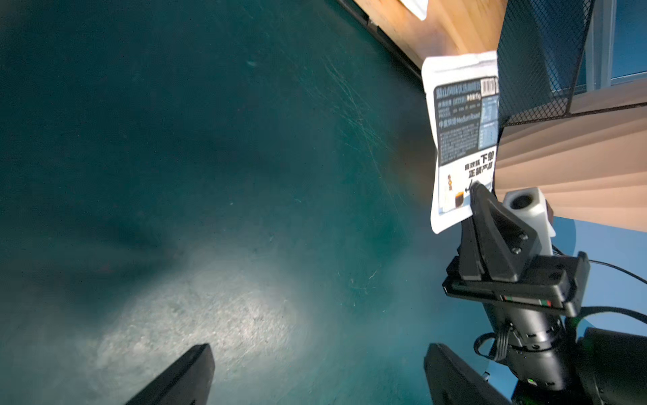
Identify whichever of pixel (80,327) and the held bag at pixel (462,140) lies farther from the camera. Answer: The held bag at pixel (462,140).
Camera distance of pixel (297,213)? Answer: Around 16.2 cm.
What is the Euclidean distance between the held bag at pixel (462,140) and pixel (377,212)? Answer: Around 8.7 cm.
